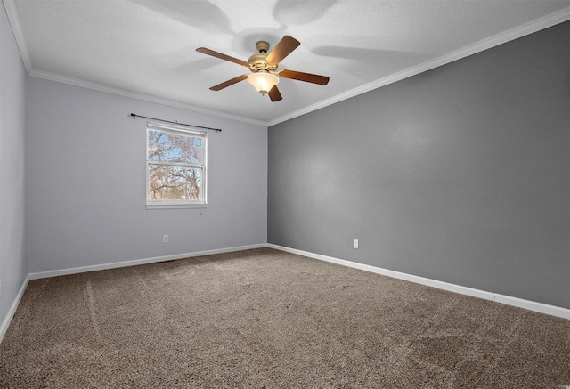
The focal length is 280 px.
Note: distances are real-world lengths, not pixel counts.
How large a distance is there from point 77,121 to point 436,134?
4.49 meters

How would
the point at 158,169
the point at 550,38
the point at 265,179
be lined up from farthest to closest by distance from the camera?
the point at 265,179
the point at 158,169
the point at 550,38

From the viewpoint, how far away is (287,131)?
519 cm

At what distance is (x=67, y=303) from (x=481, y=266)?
158 inches

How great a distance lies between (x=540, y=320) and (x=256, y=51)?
353cm

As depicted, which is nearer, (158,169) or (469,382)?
(469,382)

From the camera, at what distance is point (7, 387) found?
1441mm

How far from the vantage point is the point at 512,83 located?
261 cm

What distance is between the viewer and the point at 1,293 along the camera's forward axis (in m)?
2.00

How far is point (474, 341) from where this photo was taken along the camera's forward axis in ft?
6.34

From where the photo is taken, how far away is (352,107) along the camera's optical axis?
4074mm

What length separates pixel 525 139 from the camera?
254 cm

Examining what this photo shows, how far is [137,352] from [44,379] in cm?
45

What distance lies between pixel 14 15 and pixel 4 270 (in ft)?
6.83

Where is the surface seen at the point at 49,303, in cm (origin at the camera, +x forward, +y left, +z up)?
(258, 218, -102)

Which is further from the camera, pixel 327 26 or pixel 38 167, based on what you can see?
pixel 38 167

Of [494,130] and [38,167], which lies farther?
[38,167]

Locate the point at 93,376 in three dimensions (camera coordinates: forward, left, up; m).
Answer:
(1.54, 1.06, -1.01)

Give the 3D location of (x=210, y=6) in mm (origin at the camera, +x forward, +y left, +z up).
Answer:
(2234, 597, 1508)

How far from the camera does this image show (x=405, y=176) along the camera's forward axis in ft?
11.3

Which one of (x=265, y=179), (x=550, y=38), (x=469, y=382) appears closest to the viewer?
(x=469, y=382)

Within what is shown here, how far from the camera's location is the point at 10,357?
5.61 feet

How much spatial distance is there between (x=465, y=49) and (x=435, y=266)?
7.64 feet
